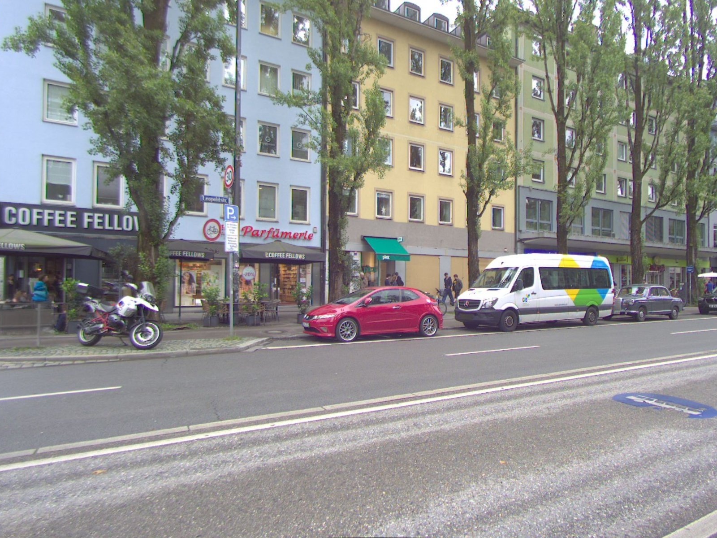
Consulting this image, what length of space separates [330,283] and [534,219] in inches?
786

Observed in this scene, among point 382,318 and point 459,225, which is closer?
point 382,318

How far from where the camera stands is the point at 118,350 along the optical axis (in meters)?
9.22

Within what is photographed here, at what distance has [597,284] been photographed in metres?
16.5

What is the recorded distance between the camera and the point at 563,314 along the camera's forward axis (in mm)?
15480

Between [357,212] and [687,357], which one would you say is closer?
[687,357]

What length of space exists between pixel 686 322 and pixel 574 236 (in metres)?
15.7

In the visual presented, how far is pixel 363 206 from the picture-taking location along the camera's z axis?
81.2 ft

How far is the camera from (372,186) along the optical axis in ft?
82.1

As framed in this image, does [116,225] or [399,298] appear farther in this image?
[116,225]

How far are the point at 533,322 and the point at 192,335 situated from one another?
1164cm

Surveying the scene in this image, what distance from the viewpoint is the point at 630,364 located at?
689cm

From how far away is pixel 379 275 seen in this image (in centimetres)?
2714

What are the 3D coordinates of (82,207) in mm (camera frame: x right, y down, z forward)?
(-11253, -2397, 18622)

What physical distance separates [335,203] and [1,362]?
37.5 feet

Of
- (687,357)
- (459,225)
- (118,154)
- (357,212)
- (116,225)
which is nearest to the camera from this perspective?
(687,357)

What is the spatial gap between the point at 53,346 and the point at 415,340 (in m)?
7.96

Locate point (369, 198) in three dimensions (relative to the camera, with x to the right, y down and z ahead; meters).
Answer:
(0.63, -3.81, 24.97)

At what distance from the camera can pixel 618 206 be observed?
3552cm

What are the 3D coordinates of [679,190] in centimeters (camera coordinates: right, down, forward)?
(1963, -462, 2612)

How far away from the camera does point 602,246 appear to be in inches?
1360

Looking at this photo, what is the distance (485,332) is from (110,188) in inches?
649

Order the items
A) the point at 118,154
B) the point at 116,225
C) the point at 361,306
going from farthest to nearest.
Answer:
1. the point at 116,225
2. the point at 118,154
3. the point at 361,306
